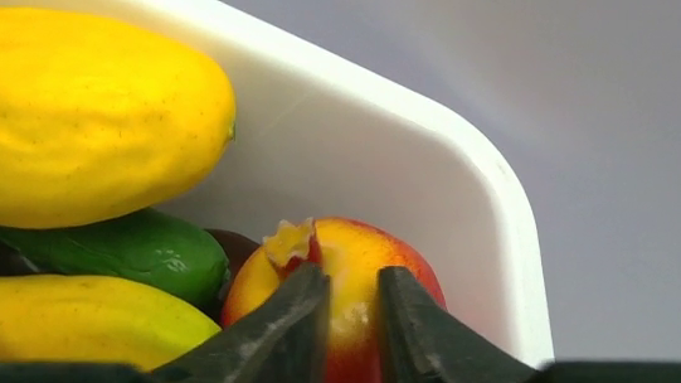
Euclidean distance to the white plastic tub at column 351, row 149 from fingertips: 58 millimeters
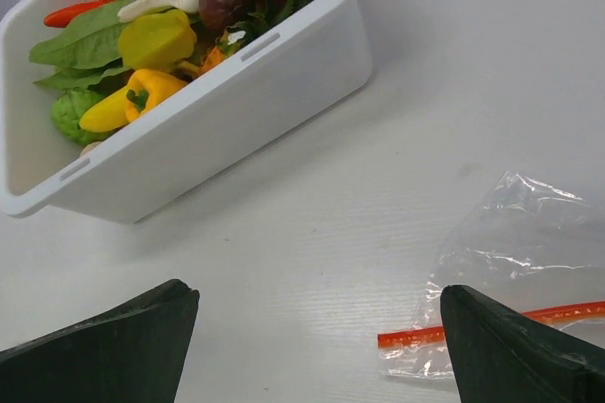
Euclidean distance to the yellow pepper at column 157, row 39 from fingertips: 402 millimeters
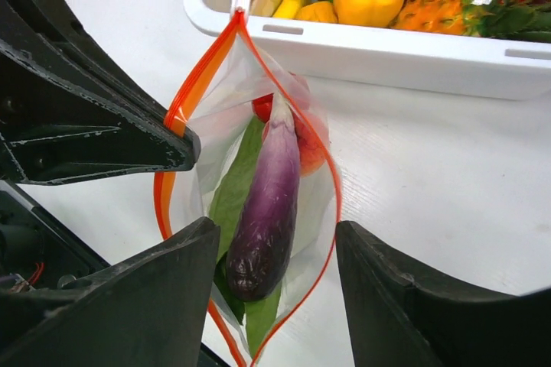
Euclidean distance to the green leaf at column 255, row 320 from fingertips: 108 millimeters
